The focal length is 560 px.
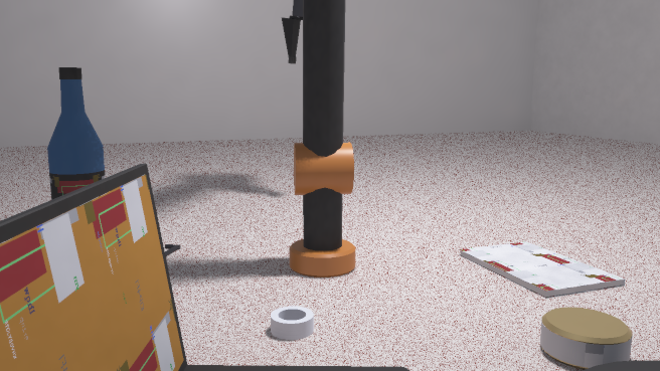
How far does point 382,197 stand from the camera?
4.590ft

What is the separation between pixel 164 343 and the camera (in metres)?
0.48

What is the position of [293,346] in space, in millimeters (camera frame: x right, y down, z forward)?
(-40, 173, 599)

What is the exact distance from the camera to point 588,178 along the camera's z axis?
170.3 cm

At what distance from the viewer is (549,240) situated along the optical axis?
3.329 ft

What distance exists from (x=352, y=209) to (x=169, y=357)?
31.57 inches

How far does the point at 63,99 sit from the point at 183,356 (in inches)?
18.24

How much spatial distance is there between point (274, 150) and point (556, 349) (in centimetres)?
193.3

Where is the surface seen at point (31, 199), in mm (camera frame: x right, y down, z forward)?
(-730, 34, 1355)

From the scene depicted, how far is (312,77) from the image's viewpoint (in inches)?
30.54

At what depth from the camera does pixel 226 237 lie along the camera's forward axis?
1.02m

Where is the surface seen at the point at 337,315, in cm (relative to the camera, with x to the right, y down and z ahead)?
(0.9, 15.8, 68.1)

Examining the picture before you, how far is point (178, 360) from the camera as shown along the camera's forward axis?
511mm

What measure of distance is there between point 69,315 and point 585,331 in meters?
0.47

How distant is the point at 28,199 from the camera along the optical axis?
1355 mm

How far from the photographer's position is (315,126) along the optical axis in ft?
2.59
